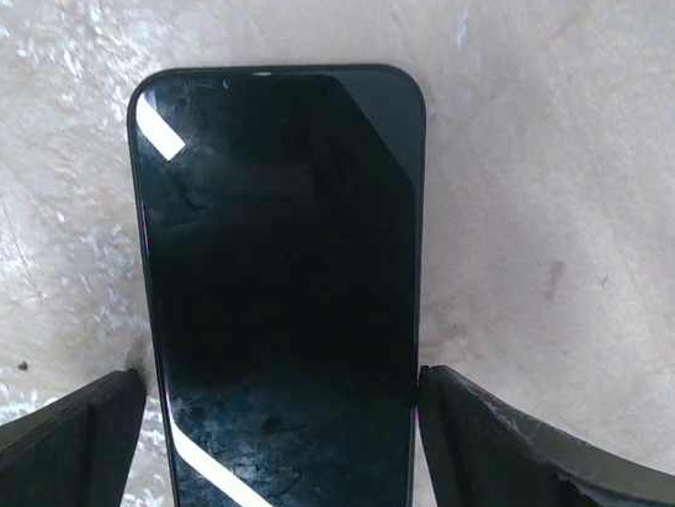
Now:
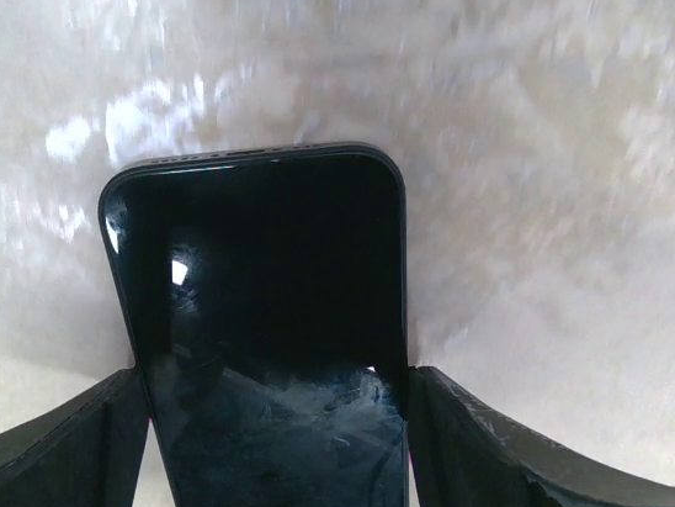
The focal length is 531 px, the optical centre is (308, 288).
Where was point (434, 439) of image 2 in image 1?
on the gripper
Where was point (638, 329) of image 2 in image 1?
out of view
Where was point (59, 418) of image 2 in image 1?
on the gripper
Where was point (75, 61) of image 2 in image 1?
out of view
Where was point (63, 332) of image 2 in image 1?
out of view
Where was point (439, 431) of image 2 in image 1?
on the gripper
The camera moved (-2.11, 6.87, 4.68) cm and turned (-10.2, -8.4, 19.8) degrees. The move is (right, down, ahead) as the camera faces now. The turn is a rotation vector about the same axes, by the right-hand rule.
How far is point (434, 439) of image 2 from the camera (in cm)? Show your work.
Same point in image 1: it moves with the camera, so can't triangulate
Depth ≈ 12.3 cm
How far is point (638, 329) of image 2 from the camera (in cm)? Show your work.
Same point in image 1: out of view, so can't triangulate
Depth ≈ 15.8 cm
